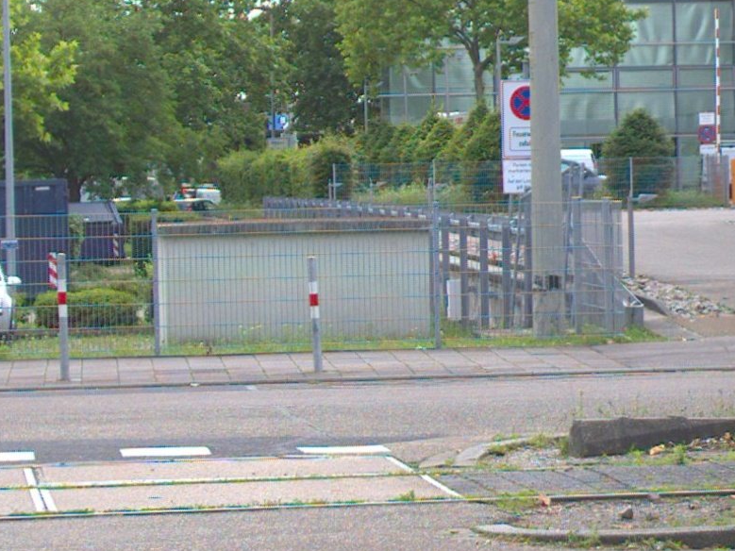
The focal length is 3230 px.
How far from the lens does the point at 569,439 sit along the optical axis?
18880mm

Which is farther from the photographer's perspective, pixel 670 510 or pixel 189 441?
pixel 189 441

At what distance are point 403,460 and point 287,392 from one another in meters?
6.53

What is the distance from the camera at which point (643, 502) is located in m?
15.5

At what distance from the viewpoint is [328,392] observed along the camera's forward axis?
80.0ft

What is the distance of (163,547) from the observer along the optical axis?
13934 millimetres

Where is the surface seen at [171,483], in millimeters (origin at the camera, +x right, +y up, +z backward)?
(-1019, -1076, -16855)

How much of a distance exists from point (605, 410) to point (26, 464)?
5213mm

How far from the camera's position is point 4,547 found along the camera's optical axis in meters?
14.0

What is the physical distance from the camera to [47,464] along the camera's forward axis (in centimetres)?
1815

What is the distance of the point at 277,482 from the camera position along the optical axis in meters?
16.8

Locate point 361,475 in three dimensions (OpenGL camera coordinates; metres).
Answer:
(-0.03, -1.06, -17.15)

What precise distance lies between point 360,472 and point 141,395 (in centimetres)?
707

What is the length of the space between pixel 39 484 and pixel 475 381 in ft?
28.7

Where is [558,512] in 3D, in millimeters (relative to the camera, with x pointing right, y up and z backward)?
(903, -1115, -15311)

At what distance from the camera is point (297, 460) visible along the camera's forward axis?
59.0ft

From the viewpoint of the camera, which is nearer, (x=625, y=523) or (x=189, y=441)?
(x=625, y=523)

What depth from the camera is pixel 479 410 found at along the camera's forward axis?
72.8ft

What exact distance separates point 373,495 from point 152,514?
1.30 metres

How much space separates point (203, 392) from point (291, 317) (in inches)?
382
